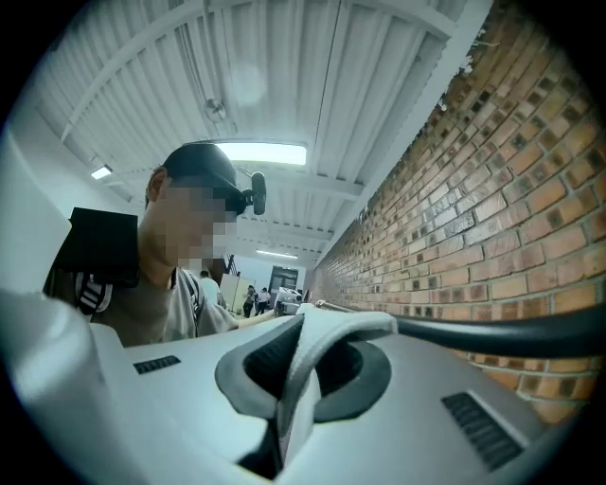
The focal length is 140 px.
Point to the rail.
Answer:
(530, 332)

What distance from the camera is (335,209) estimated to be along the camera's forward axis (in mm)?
2229

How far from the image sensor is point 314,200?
2090mm

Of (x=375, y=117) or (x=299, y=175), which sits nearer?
(x=375, y=117)

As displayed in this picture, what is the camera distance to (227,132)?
113.3 centimetres

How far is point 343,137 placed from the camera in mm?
1127

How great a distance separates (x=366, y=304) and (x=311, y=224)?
6.857 ft

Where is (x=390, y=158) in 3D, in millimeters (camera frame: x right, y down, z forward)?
(635, -652, 899)

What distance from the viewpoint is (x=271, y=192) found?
2054 millimetres

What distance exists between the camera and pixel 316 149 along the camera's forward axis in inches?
50.85

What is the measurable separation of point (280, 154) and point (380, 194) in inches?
32.67

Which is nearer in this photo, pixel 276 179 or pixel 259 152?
pixel 259 152

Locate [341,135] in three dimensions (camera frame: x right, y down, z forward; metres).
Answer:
(0.320, -1.000, 1.115)

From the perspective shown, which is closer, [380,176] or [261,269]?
[380,176]

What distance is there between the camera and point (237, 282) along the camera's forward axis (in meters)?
5.912

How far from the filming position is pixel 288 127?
1.097 m

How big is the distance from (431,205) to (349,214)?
4.208 ft

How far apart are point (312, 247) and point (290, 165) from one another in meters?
2.578
